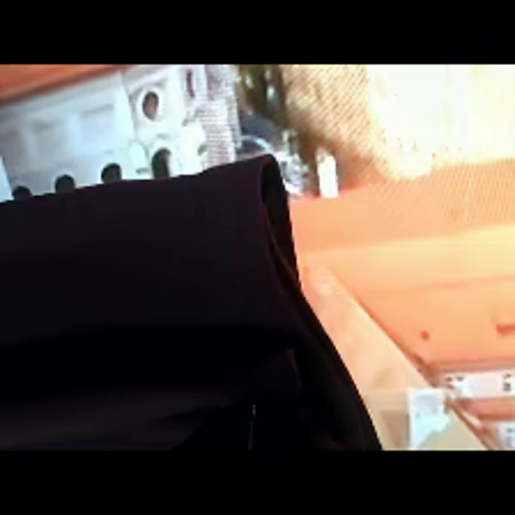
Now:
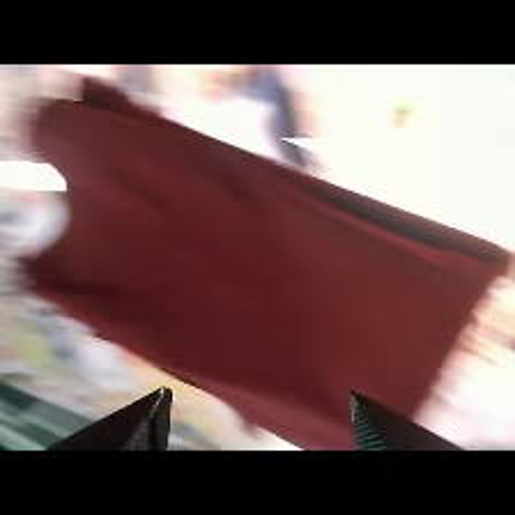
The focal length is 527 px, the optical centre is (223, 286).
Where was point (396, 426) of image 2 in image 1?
on the gripper
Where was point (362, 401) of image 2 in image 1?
on the gripper
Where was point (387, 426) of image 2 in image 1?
on the gripper
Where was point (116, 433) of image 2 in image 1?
on the gripper
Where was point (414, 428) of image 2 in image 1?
on the gripper
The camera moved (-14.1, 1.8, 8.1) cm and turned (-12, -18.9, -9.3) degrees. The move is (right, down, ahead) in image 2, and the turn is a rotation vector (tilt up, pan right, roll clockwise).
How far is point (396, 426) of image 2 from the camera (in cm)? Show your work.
Match in image 1: it moves with the camera, so can't triangulate
Depth ~ 15.6 cm
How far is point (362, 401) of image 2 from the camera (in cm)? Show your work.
Match in image 1: it moves with the camera, so can't triangulate
Depth ~ 18.2 cm
